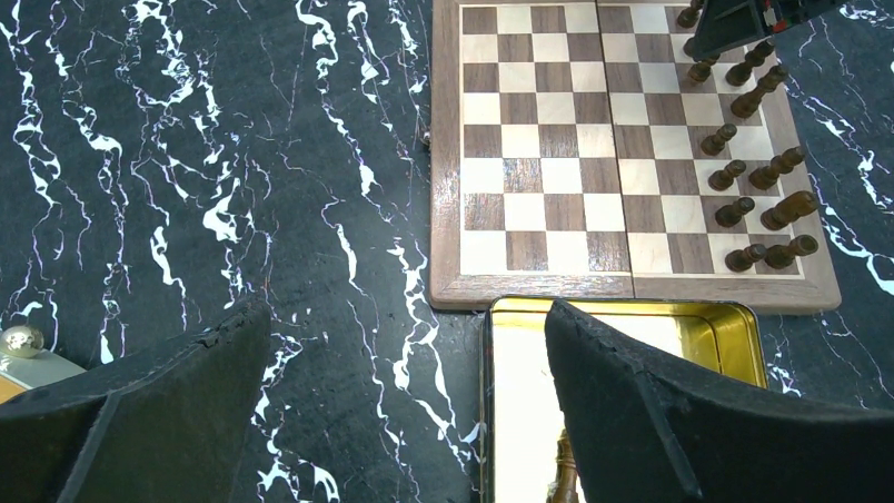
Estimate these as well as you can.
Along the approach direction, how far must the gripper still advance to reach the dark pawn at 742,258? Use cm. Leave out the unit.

12.5

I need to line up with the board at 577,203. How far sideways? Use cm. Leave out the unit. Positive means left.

-12.5

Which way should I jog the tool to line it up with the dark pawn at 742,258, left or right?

right

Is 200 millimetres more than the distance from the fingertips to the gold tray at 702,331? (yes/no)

no

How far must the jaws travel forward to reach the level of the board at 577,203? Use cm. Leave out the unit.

17.6

